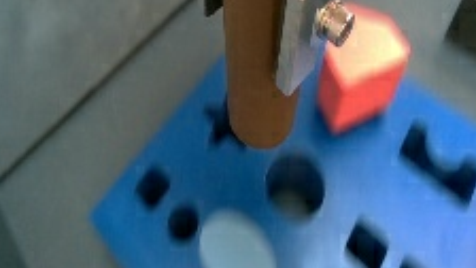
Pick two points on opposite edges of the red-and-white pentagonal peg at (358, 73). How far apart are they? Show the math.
True span ≈ 5.9 cm
Edges: (323, 60), (397, 88)
Span in the image = √((397 − 323)² + (88 − 60)²) = 79 px
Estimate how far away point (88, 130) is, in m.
0.337
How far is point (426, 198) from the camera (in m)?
0.231
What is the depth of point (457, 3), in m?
0.386
